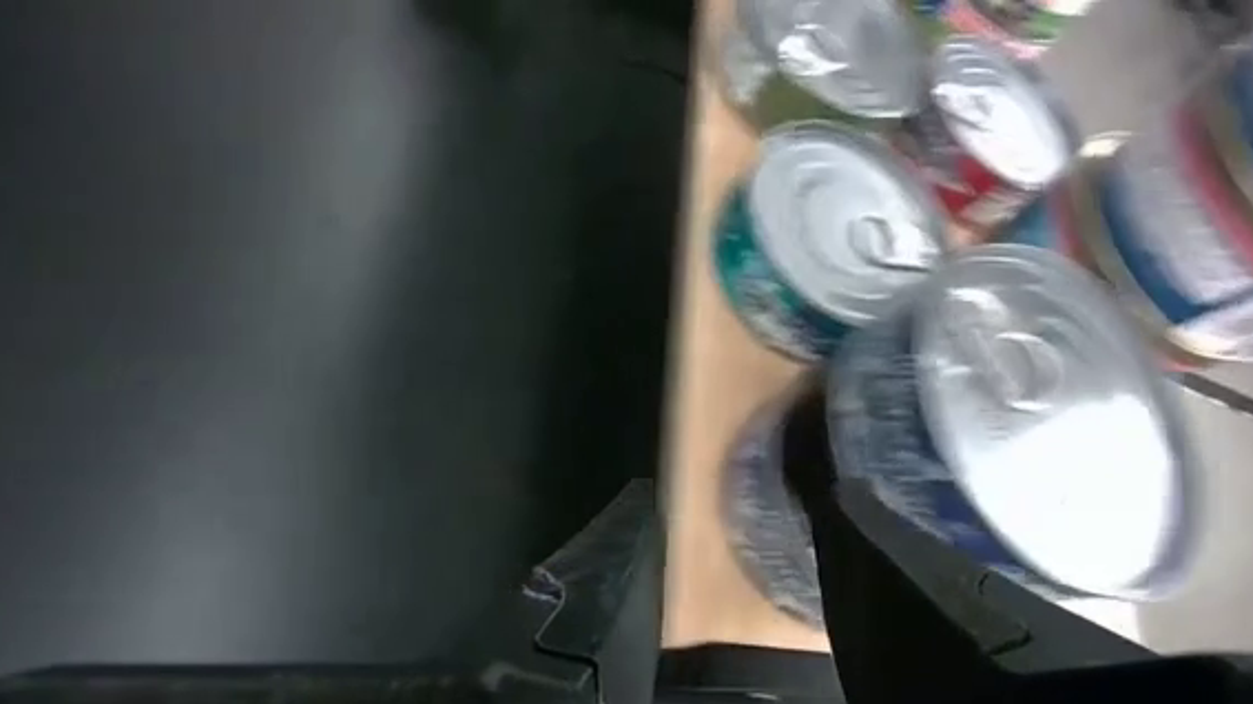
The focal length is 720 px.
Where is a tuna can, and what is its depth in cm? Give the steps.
Location: (1006, 417)
Edges: (881, 319), (1192, 527)
Apparent span = sqrt((1192 - 881)**2 + (527 - 319)**2) = 374 px
True span ~ 8.9 cm
Depth = focal length * true span / apparent span = 720 * 8.9 / 374 = 17.1 cm
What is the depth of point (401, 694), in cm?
3.5
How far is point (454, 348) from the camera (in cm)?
36.3
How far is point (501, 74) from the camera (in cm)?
44.0
